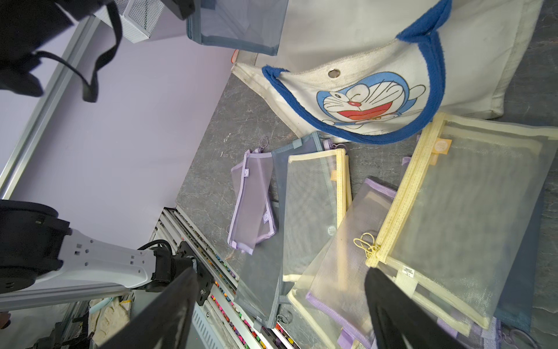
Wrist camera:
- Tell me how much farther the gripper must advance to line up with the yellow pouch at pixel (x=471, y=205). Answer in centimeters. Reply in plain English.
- Looking down the gripper's axis, the fingertips are behind the yellow pouch at pixel (x=471, y=205) by 13 cm.
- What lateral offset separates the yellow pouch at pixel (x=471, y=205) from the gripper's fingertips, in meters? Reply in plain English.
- To line the gripper up with the yellow pouch at pixel (x=471, y=205), it needs to move 0.23 m right.
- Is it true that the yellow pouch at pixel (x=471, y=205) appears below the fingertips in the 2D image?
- No.
